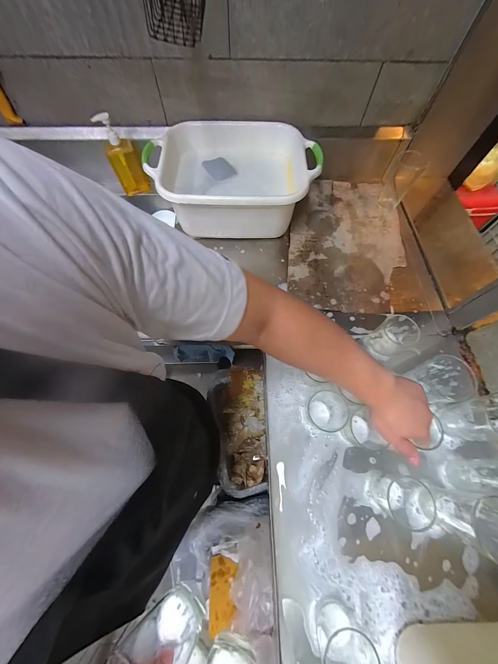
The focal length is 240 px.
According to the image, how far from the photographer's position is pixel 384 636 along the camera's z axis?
393 millimetres

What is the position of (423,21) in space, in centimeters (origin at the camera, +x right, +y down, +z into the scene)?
(39.8, -70.9, 53.8)

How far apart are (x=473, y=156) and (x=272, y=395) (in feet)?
3.534

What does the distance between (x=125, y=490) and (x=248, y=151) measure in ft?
2.927

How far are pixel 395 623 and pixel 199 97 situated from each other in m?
1.327

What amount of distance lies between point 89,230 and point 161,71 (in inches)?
35.30

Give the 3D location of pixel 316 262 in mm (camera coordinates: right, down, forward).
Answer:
(201, -207, 707)

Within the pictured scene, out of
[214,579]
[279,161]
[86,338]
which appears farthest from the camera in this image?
[279,161]

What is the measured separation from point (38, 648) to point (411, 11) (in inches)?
42.20

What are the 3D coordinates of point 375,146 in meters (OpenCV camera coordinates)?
(0.420, -0.616, 0.779)

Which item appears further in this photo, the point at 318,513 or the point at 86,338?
the point at 318,513

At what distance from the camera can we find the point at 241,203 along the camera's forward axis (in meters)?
0.597

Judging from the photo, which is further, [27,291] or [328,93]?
[328,93]

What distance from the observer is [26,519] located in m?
0.132

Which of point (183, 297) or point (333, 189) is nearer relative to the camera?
point (183, 297)

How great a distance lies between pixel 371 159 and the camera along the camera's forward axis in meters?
0.820

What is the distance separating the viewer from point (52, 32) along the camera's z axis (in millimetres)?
564

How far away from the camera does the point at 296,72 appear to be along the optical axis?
607mm

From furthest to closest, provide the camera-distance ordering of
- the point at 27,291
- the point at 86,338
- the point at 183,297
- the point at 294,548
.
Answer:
the point at 294,548 > the point at 183,297 > the point at 86,338 > the point at 27,291

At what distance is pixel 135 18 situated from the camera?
1.826ft

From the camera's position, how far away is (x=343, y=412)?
0.536 m

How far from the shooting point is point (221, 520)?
2.133 feet

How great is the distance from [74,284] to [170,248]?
0.080 metres
